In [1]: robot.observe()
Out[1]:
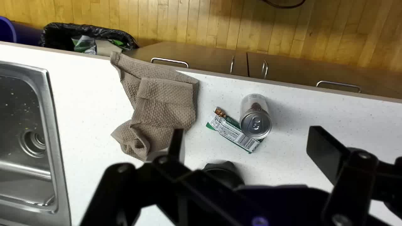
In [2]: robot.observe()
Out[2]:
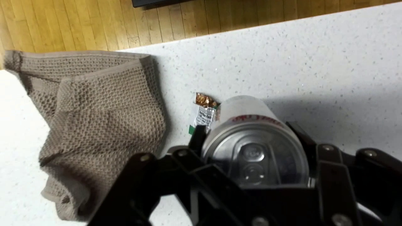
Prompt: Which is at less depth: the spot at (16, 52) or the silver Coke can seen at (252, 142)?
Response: The silver Coke can seen at (252, 142).

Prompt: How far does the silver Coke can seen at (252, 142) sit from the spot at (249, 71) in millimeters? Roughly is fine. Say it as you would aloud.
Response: One hundred seventy-eight millimetres.

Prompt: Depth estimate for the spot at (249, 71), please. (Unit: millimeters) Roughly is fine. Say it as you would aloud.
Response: Two hundred eighty-two millimetres.

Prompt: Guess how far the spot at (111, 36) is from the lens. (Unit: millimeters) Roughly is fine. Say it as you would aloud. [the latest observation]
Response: One thousand two hundred nine millimetres.

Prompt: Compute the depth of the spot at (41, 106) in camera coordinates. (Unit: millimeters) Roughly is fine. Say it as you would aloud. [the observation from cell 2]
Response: Two hundred eighty-nine millimetres.

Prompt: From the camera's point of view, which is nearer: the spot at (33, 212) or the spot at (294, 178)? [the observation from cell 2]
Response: The spot at (294, 178).

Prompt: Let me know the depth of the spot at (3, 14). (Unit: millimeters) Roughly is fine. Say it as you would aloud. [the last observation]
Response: One thousand two hundred thirty-two millimetres.

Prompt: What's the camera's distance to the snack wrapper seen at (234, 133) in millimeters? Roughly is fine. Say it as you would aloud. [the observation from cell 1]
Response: Five hundred thirteen millimetres.

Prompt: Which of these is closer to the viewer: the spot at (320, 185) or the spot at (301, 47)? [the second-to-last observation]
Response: The spot at (320, 185).

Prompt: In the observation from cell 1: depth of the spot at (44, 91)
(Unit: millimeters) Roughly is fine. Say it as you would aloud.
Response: Five hundred seventy-two millimetres.

